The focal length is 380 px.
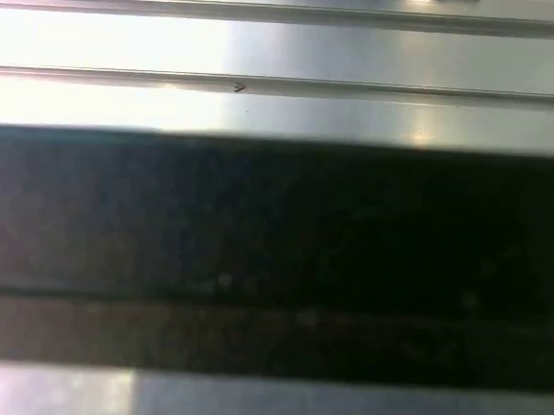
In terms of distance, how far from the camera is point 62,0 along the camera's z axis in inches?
7.88

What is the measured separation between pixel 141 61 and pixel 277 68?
7.1cm

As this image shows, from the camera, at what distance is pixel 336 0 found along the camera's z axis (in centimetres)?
20.4

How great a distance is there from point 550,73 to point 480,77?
3.7 centimetres

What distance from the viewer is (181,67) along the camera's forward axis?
0.651 ft

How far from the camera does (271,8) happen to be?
20.3 centimetres

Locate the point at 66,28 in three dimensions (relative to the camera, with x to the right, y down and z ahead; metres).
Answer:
(-0.112, -0.096, 0.199)

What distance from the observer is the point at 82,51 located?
198mm

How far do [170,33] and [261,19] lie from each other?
0.159 ft

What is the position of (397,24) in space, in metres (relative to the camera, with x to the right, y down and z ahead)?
(0.064, -0.098, 0.206)

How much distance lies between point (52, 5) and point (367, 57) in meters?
0.17

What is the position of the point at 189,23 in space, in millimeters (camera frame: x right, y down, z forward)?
(-46, -98, 202)

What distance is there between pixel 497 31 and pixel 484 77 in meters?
0.03

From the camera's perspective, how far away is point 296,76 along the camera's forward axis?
7.87 inches

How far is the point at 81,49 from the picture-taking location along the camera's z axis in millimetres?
198

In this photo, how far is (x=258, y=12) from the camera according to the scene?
0.668ft

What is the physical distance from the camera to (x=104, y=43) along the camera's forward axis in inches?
7.84
